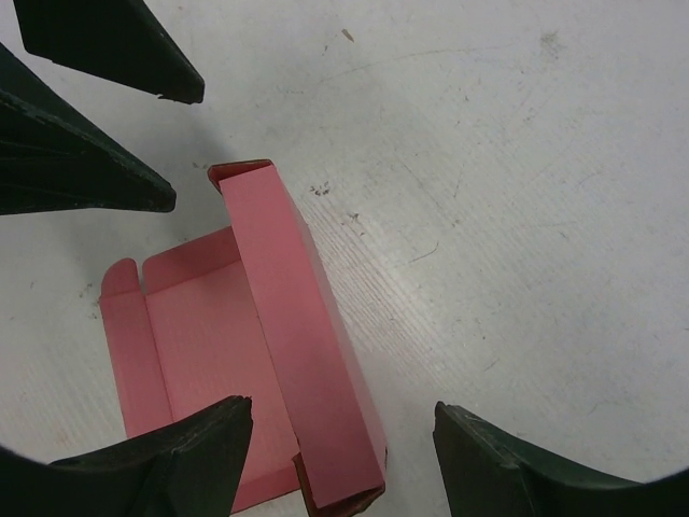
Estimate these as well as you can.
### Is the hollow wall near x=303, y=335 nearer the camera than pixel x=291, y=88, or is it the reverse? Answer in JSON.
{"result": "hollow wall near x=303, y=335"}

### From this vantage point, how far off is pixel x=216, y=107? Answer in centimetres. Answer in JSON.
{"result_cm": 27.2}

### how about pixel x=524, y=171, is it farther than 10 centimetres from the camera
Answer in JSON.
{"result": true}

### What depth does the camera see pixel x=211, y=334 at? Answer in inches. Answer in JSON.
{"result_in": 9.2}

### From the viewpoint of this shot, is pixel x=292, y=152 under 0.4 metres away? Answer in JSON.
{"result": true}

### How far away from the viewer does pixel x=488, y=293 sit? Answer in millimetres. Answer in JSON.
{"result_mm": 227}

